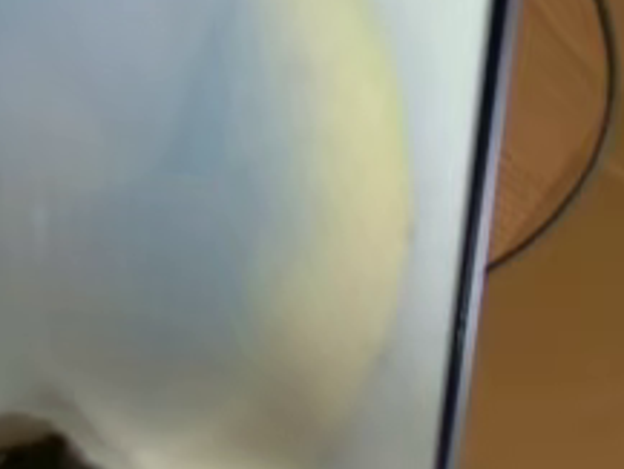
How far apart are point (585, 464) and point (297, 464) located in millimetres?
748

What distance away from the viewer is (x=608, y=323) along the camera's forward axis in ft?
2.657

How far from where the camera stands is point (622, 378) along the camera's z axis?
0.796 m

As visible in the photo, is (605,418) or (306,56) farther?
(605,418)

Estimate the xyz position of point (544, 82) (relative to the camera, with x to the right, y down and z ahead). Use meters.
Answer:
(0.161, -0.105, 0.687)

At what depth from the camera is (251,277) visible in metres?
0.099

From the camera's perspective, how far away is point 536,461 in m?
0.815

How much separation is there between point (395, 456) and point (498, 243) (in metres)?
0.728

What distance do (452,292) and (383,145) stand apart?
0.018m

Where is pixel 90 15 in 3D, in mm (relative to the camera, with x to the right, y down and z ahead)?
(-21, -20, 87)

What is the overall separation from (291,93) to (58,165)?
0.94 inches

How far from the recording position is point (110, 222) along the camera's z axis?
94 millimetres

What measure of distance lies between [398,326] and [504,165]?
0.641 metres

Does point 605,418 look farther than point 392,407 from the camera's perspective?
Yes

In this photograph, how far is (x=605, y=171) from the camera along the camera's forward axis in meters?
0.832

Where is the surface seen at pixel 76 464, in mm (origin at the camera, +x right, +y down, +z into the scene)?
(-27, 26, 102)

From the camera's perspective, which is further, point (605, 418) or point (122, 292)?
point (605, 418)

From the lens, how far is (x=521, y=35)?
61.4 cm

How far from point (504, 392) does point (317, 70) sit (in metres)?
0.782

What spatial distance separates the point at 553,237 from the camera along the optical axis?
2.760 feet

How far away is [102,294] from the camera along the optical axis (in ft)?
0.319
